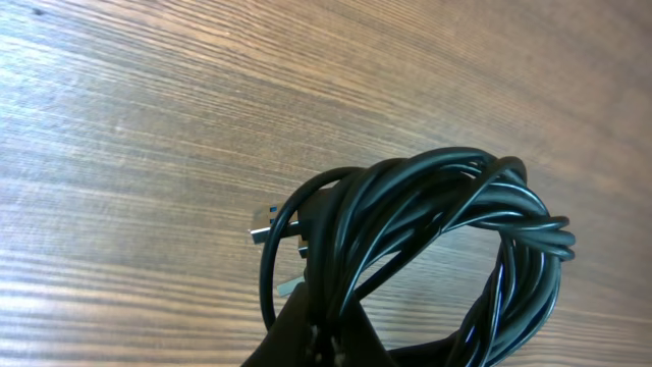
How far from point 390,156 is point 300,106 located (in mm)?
72

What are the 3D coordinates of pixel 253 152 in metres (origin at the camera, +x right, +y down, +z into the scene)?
(-0.044, -0.019, 0.196)

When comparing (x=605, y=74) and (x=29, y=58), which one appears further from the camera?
(x=605, y=74)

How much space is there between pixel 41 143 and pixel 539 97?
338mm

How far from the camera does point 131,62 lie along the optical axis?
0.17m

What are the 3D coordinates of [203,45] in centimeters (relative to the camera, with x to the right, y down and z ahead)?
(-6.8, -7.6, 18.0)

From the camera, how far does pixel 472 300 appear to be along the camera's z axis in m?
0.27

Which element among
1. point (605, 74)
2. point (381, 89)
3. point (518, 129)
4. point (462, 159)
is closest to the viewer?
point (462, 159)

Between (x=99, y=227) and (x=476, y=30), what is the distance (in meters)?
0.28

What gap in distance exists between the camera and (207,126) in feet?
0.61

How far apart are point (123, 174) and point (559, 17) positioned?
1.116ft

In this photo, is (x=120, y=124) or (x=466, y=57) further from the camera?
(x=466, y=57)

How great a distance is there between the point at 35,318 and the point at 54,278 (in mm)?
22

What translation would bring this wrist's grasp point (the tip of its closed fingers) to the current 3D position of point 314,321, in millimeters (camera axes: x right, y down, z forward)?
(-2, -2, -19)

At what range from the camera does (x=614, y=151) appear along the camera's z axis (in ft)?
1.02

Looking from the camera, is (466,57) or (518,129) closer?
(466,57)

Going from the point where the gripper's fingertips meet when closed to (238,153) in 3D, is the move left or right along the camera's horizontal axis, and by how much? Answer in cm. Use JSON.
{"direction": "left", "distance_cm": 5.0}

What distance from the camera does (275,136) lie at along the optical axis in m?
0.20

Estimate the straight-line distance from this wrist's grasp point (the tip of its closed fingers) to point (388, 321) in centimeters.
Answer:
16.8

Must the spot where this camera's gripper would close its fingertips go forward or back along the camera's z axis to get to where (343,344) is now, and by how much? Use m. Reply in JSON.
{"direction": "back", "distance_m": 0.034}

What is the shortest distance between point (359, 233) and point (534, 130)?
0.854 feet

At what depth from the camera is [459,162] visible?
0.302 feet

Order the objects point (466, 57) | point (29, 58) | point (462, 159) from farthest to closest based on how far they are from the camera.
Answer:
point (466, 57) → point (29, 58) → point (462, 159)

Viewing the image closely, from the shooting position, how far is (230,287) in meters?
0.20

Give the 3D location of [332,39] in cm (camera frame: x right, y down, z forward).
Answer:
(0.4, -9.0, 20.5)

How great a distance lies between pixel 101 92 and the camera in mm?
167

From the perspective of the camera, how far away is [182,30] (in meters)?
0.18
